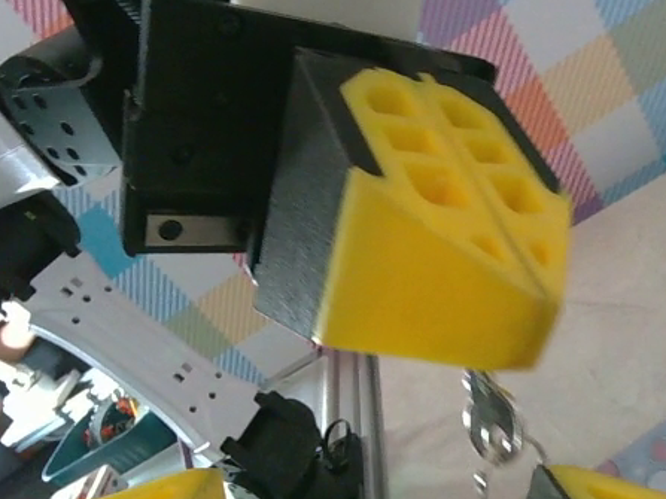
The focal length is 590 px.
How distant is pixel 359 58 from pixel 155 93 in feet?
0.153

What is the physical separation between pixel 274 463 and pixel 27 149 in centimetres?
30.0

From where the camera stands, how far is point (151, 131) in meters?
0.133

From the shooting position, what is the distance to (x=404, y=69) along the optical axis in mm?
132

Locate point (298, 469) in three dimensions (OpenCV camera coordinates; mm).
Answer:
(-28, 181, 473)

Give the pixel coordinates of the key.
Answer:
(490, 422)

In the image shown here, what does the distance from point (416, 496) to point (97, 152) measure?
0.403 m

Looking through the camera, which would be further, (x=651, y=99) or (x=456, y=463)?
(x=651, y=99)

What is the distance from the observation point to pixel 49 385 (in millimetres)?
1301

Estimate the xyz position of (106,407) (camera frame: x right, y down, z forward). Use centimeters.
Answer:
(-38.8, 27.3, 101.8)

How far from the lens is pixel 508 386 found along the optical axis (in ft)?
1.768

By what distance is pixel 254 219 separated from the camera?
0.158 metres

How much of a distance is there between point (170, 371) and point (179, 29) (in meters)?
0.372

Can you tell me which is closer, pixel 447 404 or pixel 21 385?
pixel 447 404

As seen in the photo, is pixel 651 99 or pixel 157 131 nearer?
pixel 157 131

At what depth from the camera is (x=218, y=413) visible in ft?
1.509

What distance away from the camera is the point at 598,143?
2.292ft

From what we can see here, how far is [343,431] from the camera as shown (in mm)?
640
